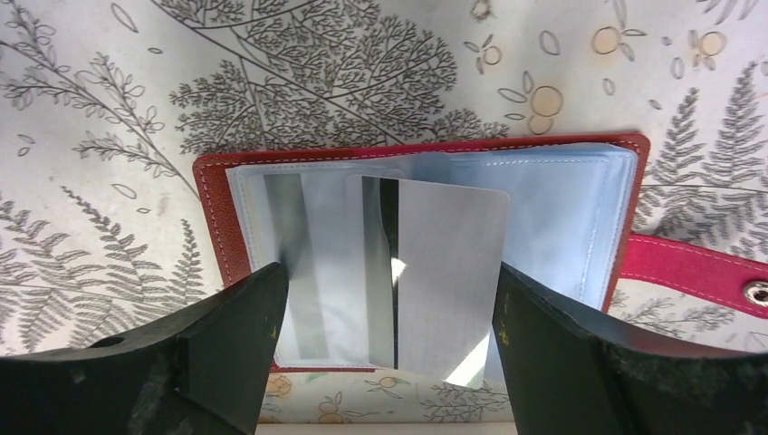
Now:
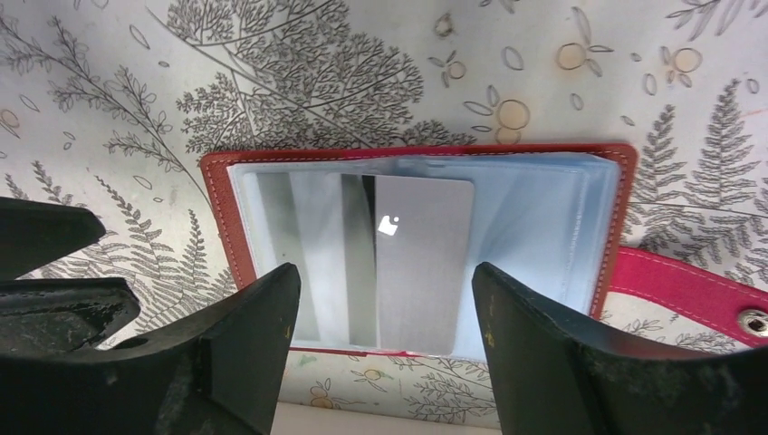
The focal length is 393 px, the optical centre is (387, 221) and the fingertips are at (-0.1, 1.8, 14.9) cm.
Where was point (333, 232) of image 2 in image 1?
[350, 240]
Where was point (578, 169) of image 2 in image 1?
[599, 159]
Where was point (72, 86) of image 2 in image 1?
[32, 78]
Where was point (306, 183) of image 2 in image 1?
[320, 185]
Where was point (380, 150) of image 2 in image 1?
[397, 148]
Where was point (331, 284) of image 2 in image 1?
[344, 297]
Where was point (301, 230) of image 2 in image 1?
[312, 239]
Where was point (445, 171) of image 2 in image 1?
[468, 168]
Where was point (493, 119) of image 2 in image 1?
[526, 106]
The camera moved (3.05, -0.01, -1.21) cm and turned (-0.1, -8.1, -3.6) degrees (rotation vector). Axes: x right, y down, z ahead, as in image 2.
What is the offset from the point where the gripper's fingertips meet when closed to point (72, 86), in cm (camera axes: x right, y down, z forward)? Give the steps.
In image 1: (32, 78)
Lens distortion: small
Corrected for the turn = (32, 78) rotated by (0.1, 8.1, 3.6) degrees = (130, 74)
Shift in x = 130 − 72 = 58 px
Pixels from centre = 130 − 387 = -257 px
Depth = (focal length × move right − pixels from centre × move ahead) ÷ shift = (393 × 3.05 − (-257) × (-1.21)) ÷ 58 = (1198.65 − 310.97) ÷ 58 = 887.68 ÷ 58 = 15.3 cm
Right of the camera = (x − centre x) × depth ÷ focal length = (72 − 387) × 15.3 ÷ 393 = -12.3 cm
Down from the camera = (y − centre y) × depth ÷ focal length = (86 − 221) × 15.3 ÷ 393 = -5.3 cm
Offset = (right, down, depth) − fingertips = (-12.3, -5.3, 15.3) − (-0.1, 1.8, 14.9) = (-12.2, -7.1, 0.4) cm
Would closing now pinch that exact spot? no
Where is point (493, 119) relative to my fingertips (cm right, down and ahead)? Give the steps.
In image 1: (526, 106)
Lens distortion: small
Corrected for the turn = (526, 106) rotated by (0.1, 8.1, 3.6) degrees = (600, 109)
Shift in x = 600 − 493 = 107 px
Pixels from centre = 600 − 387 = 213 px
Depth = (focal length × move right − pixels from centre × move ahead) ÷ shift = (393 × 3.05 − 213 × (-1.21)) ÷ 107 = (1198.65 − (-257.73)) ÷ 107 = 1456.38 ÷ 107 = 13.6 cm
Right of the camera = (x − centre x) × depth ÷ focal length = (493 − 387) × 13.6 ÷ 393 = 3.7 cm
Down from the camera = (y − centre y) × depth ÷ focal length = (119 − 221) × 13.6 ÷ 393 = -3.5 cm
Offset = (right, down, depth) − fingertips = (3.7, -3.5, 13.6) − (-0.1, 1.8, 14.9) = (3.8, -5.3, -1.3) cm
Would closing now pinch that exact spot? no
